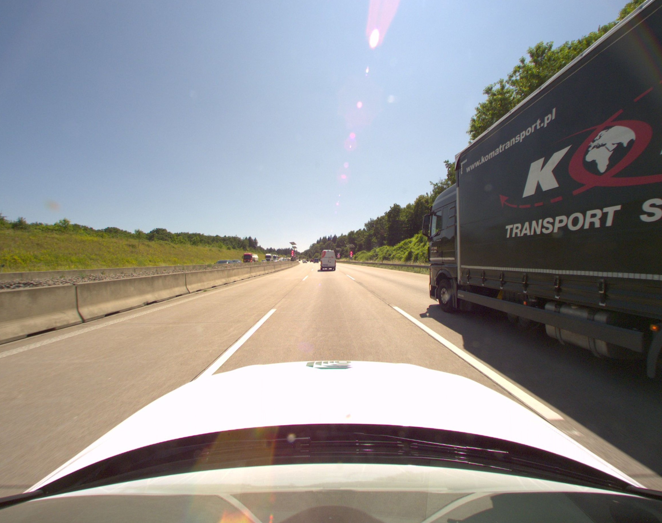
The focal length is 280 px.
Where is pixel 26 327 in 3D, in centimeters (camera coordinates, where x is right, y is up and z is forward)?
(-650, -140, 577)

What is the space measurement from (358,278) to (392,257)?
32.1 metres

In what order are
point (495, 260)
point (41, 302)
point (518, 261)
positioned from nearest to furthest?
point (518, 261), point (495, 260), point (41, 302)

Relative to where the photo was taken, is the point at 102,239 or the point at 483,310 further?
the point at 102,239

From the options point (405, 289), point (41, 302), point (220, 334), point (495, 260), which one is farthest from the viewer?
point (405, 289)

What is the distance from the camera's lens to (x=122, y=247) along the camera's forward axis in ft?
151

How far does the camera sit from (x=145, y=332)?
5987 millimetres

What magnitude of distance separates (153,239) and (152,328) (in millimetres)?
68544

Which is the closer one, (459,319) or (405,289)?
(459,319)

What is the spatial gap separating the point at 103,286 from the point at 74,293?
1032mm

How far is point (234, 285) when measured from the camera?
17214 millimetres

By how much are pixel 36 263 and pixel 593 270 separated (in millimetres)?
42858

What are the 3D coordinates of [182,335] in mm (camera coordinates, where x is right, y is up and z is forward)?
(-3097, -1520, 5686)

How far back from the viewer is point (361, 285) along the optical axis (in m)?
15.7

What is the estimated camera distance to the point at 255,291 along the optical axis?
13.9 metres

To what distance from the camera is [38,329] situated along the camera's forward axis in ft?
19.7

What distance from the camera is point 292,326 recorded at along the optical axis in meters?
6.30

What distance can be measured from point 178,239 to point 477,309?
84.1 meters

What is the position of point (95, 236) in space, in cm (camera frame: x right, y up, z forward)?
(-4072, 430, 4667)

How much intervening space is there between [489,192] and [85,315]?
33.1 feet

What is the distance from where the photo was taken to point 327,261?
3425 cm

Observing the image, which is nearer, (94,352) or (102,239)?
(94,352)

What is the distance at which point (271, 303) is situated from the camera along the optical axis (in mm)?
9848
